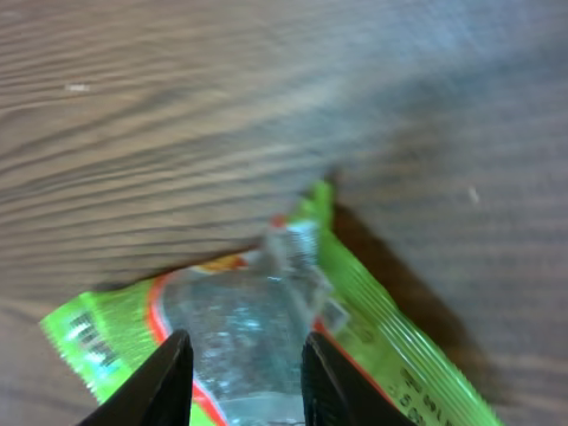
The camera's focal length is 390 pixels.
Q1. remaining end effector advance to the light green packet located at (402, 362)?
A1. Approximately 1.6 inches

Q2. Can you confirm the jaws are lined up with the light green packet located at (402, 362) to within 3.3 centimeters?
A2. No

